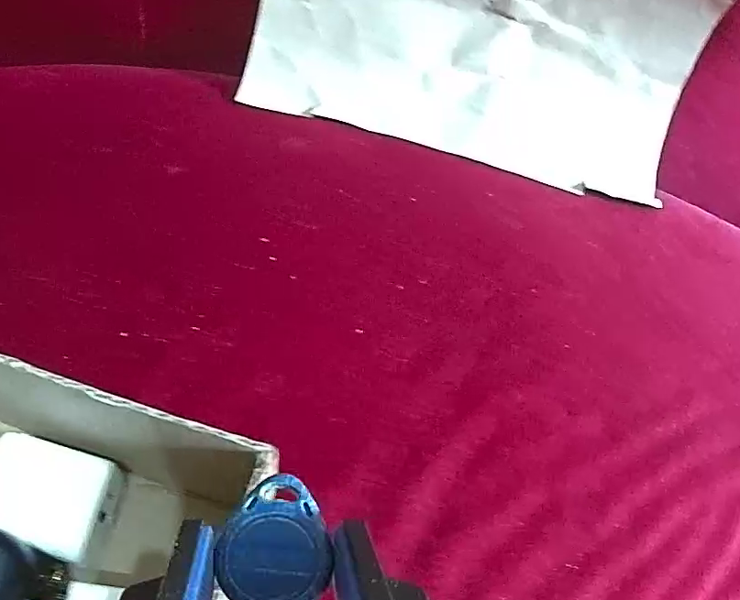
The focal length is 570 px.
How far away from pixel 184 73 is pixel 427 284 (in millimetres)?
263

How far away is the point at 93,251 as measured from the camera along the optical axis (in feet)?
0.889

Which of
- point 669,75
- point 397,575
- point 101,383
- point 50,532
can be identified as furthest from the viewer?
point 669,75

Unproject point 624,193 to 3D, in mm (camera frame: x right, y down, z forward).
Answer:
(180, -79, 365)

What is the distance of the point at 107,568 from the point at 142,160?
0.788ft

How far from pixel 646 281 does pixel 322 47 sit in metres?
0.258

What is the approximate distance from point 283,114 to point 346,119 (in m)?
0.042

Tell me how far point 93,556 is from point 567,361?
0.236 meters

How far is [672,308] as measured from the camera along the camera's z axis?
0.313 metres

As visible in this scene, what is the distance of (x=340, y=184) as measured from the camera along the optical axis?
326 millimetres

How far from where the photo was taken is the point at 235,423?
22.7cm

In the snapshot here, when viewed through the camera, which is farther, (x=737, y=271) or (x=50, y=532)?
(x=737, y=271)

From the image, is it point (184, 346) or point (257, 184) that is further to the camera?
point (257, 184)

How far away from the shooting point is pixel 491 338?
27.5 centimetres

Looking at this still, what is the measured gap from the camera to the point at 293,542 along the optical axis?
10.3 centimetres

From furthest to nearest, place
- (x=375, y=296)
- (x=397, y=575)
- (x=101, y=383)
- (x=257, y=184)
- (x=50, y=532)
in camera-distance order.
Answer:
1. (x=257, y=184)
2. (x=375, y=296)
3. (x=101, y=383)
4. (x=397, y=575)
5. (x=50, y=532)

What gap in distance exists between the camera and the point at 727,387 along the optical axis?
0.937 feet

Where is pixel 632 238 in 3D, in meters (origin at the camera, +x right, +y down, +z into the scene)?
(0.174, -0.046, 0.344)

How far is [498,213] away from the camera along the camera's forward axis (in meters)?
0.332

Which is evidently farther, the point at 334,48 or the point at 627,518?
the point at 334,48

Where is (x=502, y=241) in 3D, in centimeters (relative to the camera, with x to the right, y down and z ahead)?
(7.6, -3.5, 31.8)

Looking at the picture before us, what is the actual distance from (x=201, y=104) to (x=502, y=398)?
0.896ft

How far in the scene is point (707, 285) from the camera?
33.4 centimetres
